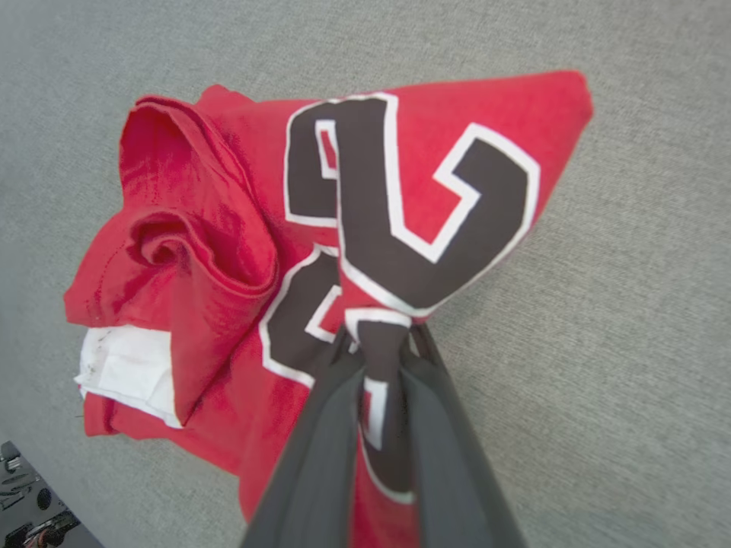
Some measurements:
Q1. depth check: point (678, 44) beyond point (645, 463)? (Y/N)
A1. Y

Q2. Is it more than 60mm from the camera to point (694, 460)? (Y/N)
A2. Y

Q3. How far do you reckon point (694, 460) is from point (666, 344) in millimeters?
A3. 42

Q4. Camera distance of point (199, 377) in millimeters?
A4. 139

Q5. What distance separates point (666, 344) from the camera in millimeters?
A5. 140

